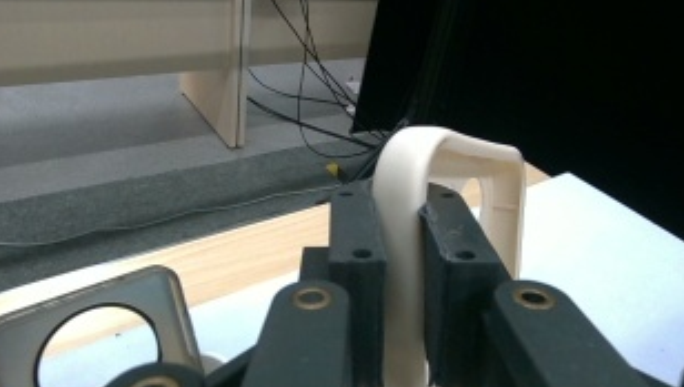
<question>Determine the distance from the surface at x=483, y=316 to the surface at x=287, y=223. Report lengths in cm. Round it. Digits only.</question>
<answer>46</answer>
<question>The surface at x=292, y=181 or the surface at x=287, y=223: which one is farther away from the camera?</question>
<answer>surface at x=292, y=181</answer>
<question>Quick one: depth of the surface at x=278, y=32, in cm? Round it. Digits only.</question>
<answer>166</answer>
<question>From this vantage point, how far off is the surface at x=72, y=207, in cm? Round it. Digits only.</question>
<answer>147</answer>
